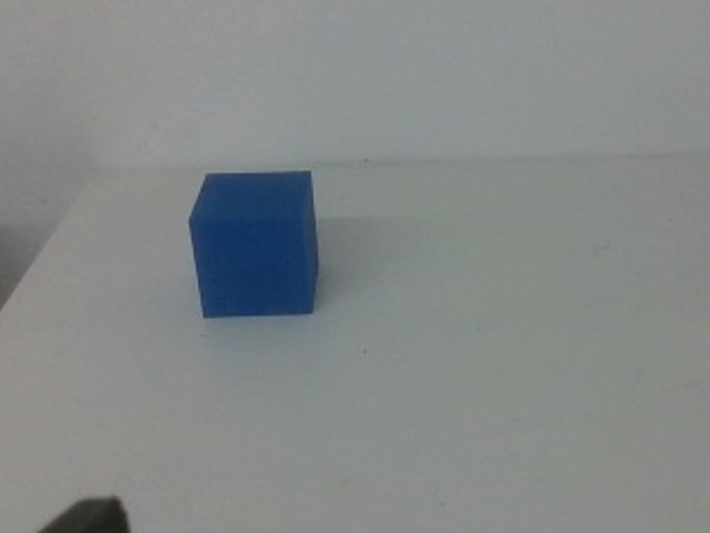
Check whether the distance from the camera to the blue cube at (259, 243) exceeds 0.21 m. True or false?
true
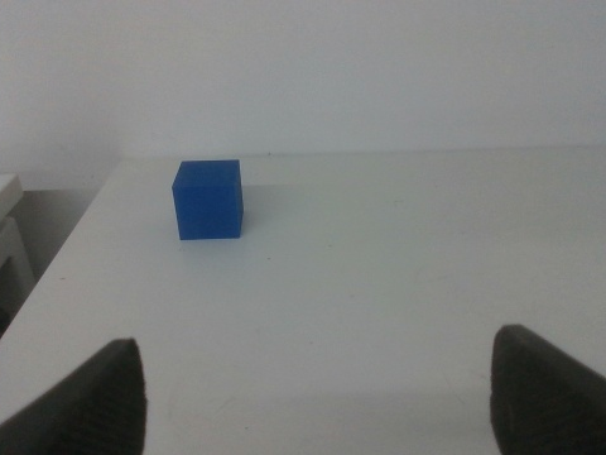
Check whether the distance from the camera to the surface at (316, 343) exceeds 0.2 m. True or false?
true
